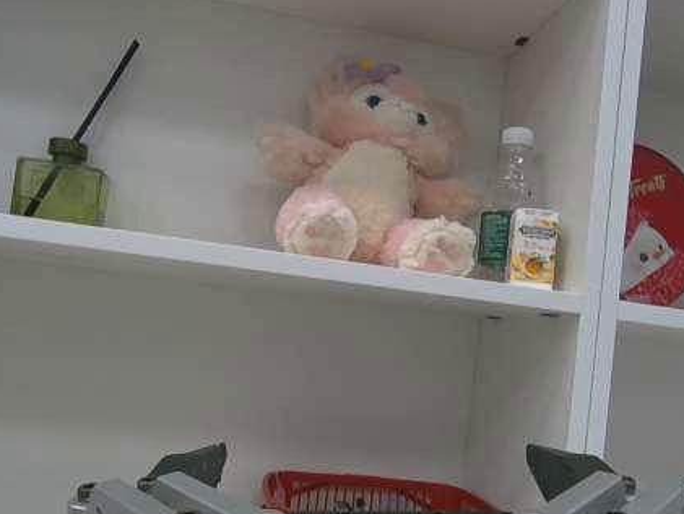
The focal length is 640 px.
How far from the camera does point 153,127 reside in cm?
76.2

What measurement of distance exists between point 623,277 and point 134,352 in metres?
0.59

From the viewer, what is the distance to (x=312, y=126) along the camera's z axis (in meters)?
0.75

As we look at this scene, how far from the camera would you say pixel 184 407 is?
0.73 metres

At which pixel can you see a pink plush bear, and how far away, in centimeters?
(363, 166), 68.5 centimeters

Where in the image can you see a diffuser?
[59, 184]

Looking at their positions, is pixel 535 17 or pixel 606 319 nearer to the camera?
pixel 606 319

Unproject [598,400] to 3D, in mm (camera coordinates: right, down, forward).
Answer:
(235, 132, 571)

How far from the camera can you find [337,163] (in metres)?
0.69

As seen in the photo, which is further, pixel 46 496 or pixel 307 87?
pixel 307 87

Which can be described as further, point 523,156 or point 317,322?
point 317,322

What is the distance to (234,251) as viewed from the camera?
53.1 centimetres

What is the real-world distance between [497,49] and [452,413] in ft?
1.53

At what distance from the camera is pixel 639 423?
2.724ft

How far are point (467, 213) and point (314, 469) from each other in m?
0.35

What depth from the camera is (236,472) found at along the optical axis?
73.2 cm

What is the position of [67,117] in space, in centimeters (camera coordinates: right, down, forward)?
(-31.6, -15.9, 74.5)

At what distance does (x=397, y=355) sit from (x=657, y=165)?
0.40 metres

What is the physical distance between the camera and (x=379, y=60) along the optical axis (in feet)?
2.69
